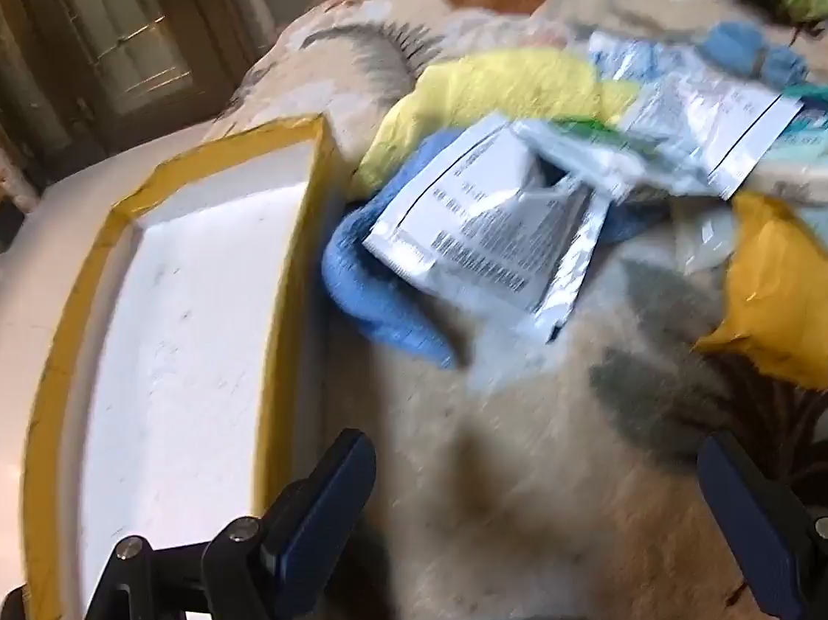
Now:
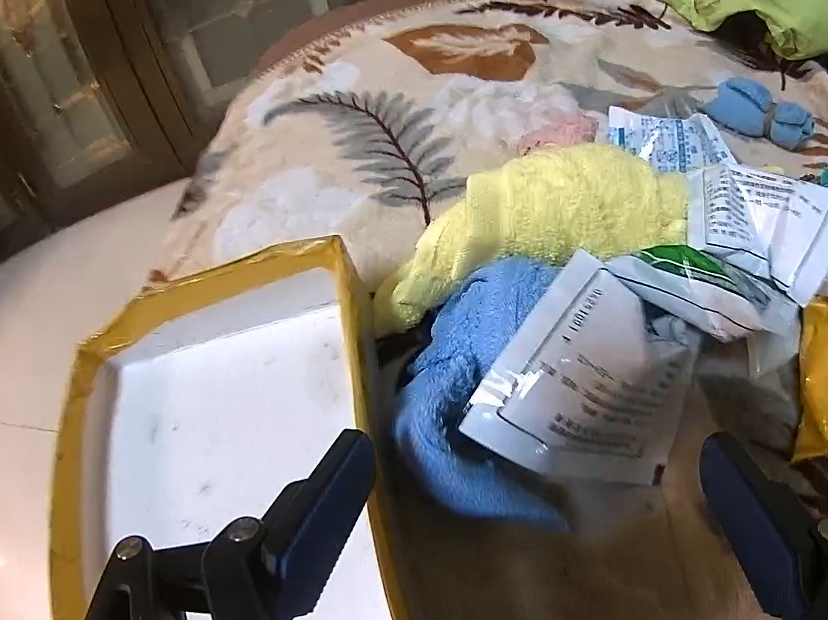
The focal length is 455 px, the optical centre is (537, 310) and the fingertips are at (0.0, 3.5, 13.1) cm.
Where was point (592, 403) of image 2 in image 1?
[470, 225]
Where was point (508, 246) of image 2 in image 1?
[451, 119]
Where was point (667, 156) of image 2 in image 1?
[636, 75]
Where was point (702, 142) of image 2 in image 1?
[675, 66]
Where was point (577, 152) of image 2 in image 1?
[525, 50]
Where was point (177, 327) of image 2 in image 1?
[194, 191]
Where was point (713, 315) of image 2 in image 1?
[613, 177]
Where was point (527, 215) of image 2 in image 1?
[467, 95]
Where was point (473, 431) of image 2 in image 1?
[372, 245]
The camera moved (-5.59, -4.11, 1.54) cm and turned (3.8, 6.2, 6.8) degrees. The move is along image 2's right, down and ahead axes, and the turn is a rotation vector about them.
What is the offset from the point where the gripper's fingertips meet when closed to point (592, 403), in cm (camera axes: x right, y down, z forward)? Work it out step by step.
Match in image 1: (470, 225)
Lens distortion: small
Corrected for the turn = (470, 225) rotated by (-3.8, -6.2, -6.8) degrees = (412, 266)
Shift in x = 412 − 592 = -180 px
Pixels from centre = 412 − 537 = -125 px
Depth = (focal length × move right − pixels from centre × move ahead) / shift = (455 × (-5.59) − (-125) × 1.54) / (-180) = (-2543.45 − (-192.5)) / (-180) = -2350.95 / (-180) = 13.1 cm
Right of the camera = (x − centre x) × depth / focal length = (592 − 537) × 13.1 / 455 = 1.6 cm
Down from the camera = (y − centre y) × depth / focal length = (403 − 310) × 13.1 / 455 = 2.7 cm
Offset = (right, down, depth) − fingertips = (1.6, 2.7, 13.1) − (0.0, 3.5, 13.1) = (1.6, -0.8, 0.0) cm
Would closing now pinch that exact spot? yes
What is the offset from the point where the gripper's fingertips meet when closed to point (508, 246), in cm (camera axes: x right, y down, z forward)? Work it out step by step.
Match in image 1: (451, 119)
Lens distortion: too large to triangulate
Depth ≈ 16.4 cm
Right of the camera = (x − centre x) × depth / focal length = (508 − 537) × 16.4 / 455 = -1.0 cm
Down from the camera = (y − centre y) × depth / focal length = (246 − 310) × 16.4 / 455 = -2.3 cm
Offset = (right, down, depth) − fingertips = (-1.0, -2.3, 16.4) − (0.0, 3.5, 13.1) = (-1.0, -5.8, 3.3) cm
Would closing now pinch that exact spot? no
